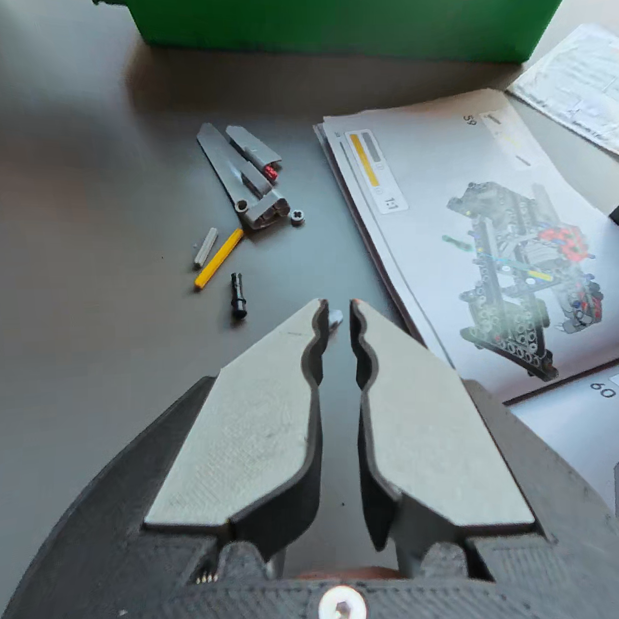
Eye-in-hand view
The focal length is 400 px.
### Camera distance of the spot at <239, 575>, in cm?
5.5

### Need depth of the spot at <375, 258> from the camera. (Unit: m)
0.210

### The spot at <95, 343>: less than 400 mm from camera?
yes

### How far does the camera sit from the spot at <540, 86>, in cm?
27.0

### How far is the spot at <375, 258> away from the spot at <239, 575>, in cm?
17.4

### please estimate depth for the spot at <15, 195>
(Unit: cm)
23.6

